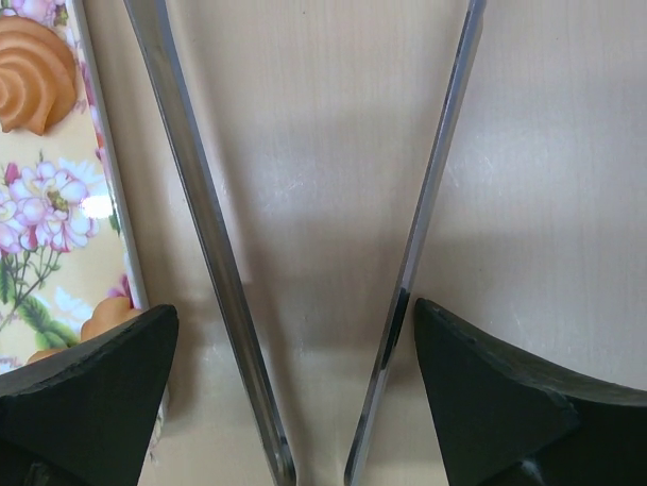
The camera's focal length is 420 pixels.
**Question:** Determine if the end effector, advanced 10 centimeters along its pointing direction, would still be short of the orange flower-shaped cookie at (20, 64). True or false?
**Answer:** False

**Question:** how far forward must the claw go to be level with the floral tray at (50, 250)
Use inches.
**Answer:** Approximately 1.3 inches.

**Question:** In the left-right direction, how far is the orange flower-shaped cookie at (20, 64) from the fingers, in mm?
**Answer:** 96 millimeters to the left, roughly.

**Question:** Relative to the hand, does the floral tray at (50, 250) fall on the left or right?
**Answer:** That's left.

